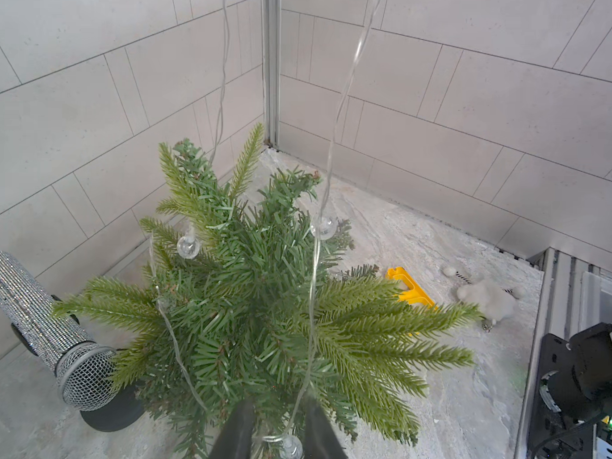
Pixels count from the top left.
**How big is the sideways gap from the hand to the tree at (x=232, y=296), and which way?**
Centering the tool tip on the tree at (x=232, y=296) calls for a sideways translation of 3.6cm to the left.

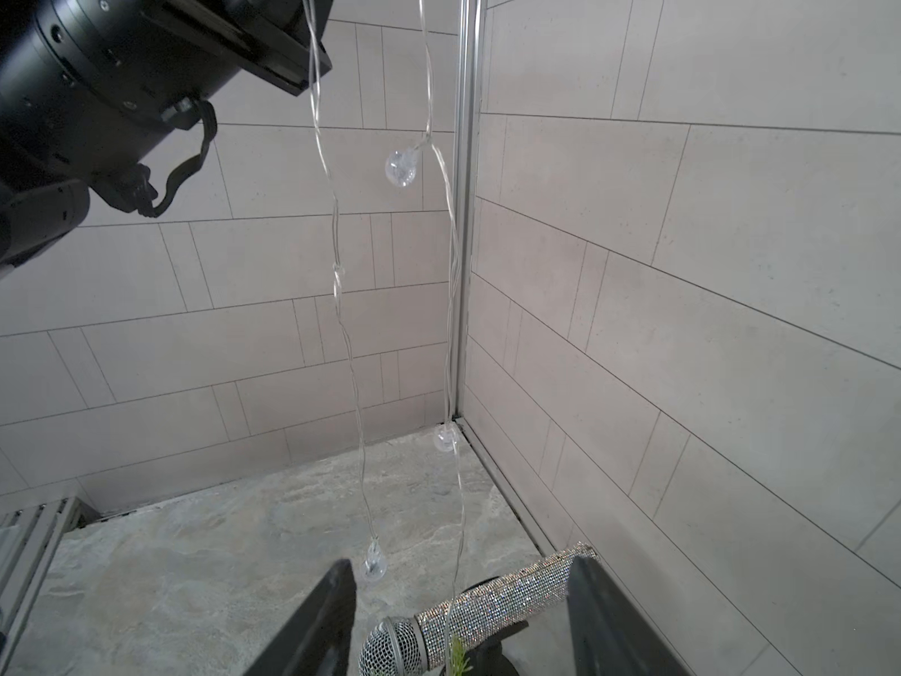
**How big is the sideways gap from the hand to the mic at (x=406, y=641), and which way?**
Centering the tool tip on the mic at (x=406, y=641) calls for a sideways translation of 4.5cm to the left.

